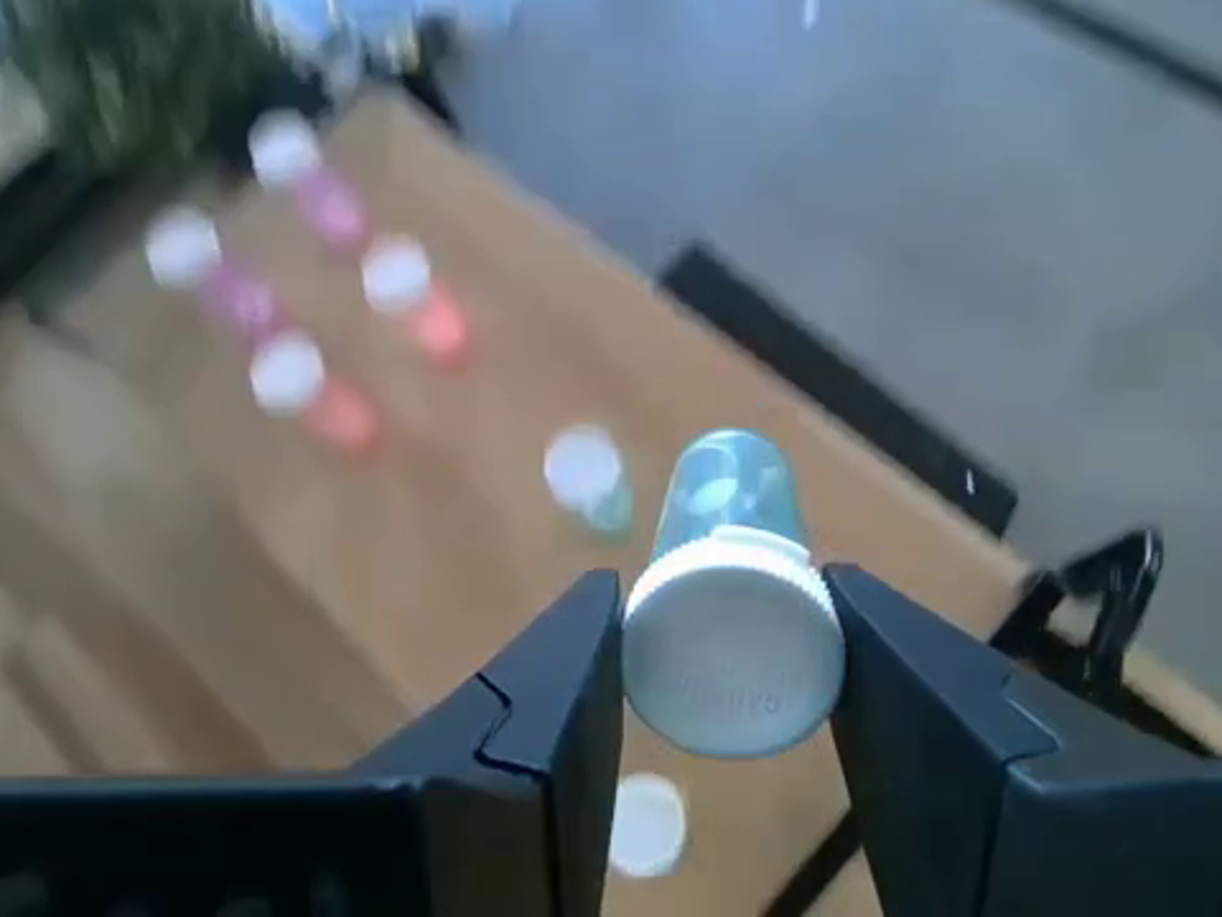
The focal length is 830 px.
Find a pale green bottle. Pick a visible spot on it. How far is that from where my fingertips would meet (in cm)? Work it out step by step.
Where the fingertips would meet: at (730, 601), depth ≈ 10.9 cm
Pale green bottle: at (726, 612), depth ≈ 9.3 cm
Forward = object depth − fingertip depth = 9.3 − 10.9 = -1.6 cm
Right of the fingertips ≈ -0.2 cm
Down from the fingertips ≈ -0.1 cm
Distance = √(forward² + right² + down²) = √((-1.6)² + (-0.2)² + (-0.1)²) = 1.6 cm
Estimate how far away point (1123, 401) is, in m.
1.337
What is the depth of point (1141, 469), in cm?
129.6
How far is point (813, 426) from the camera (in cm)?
34.8
